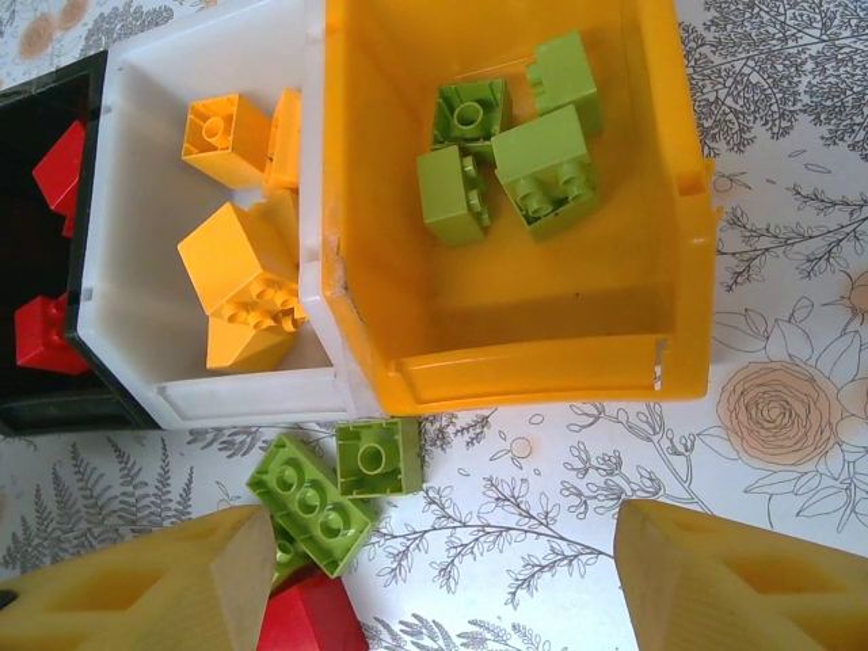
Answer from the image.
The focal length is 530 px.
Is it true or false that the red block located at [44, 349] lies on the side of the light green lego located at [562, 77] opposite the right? true
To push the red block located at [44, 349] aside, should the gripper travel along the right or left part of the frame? left
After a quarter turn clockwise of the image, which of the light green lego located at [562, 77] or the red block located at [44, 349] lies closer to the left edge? the red block
